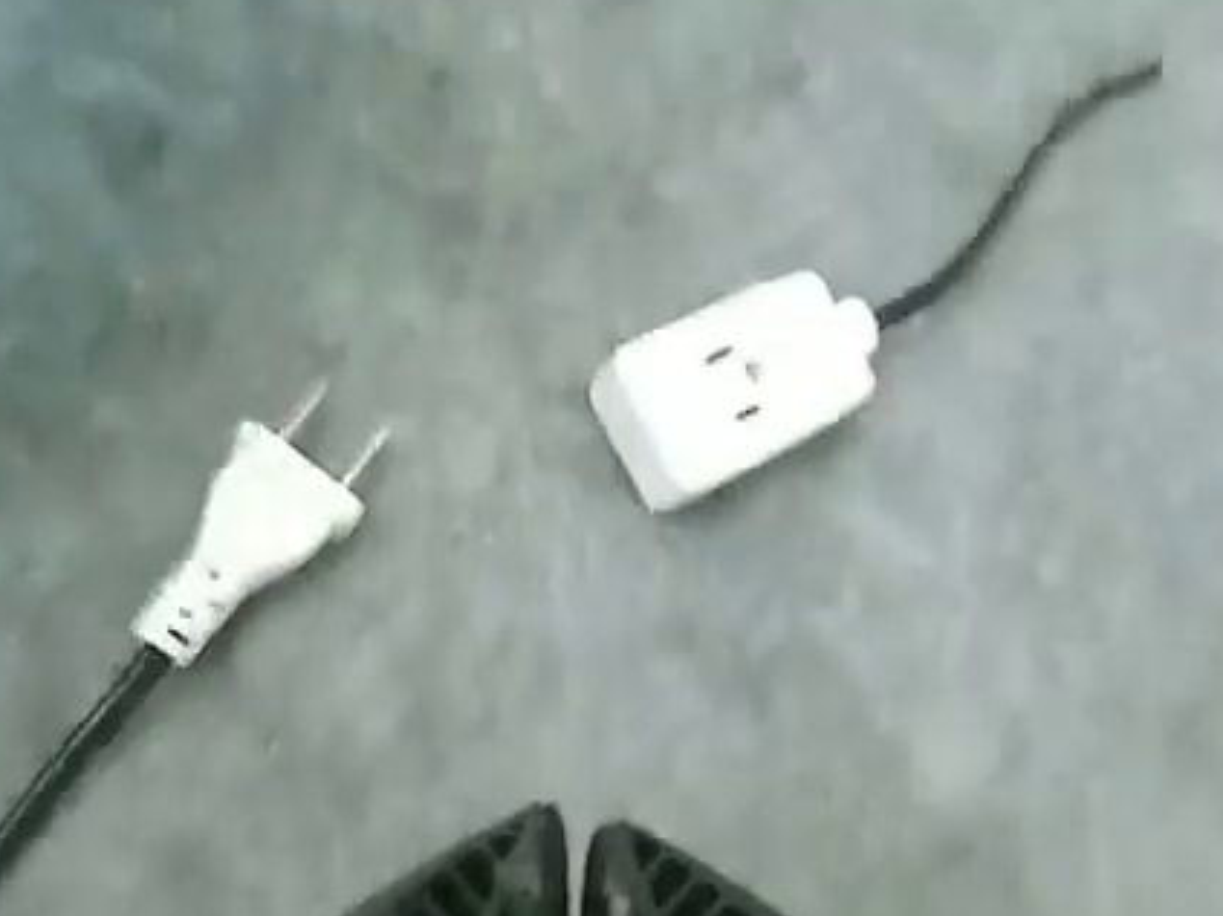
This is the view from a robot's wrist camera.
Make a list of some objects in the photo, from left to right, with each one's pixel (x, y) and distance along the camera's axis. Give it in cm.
1. white power plug: [270, 510], 21.7 cm
2. white power plug: [698, 403], 23.6 cm

